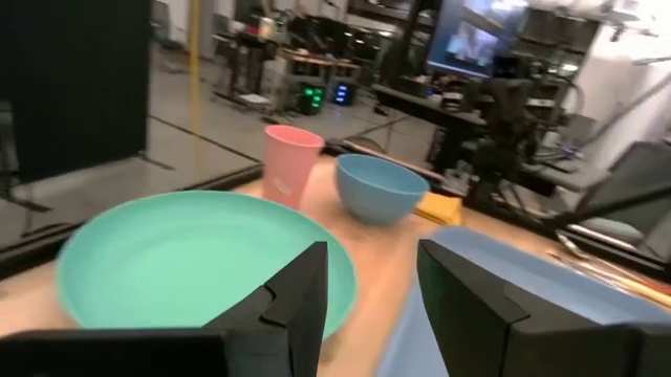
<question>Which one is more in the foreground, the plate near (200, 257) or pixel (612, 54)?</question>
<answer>The nearer one is the plate near (200, 257).</answer>
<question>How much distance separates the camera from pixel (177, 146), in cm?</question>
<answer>I'd say 291.0 centimeters.</answer>
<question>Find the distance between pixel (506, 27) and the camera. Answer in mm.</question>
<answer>Depth: 1343 millimeters.</answer>
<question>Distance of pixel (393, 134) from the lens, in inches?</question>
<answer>I'd say 159.8 inches.</answer>
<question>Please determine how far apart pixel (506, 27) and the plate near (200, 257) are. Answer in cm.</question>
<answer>Just about 147.6 centimeters.</answer>
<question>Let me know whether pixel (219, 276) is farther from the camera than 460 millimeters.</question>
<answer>No</answer>
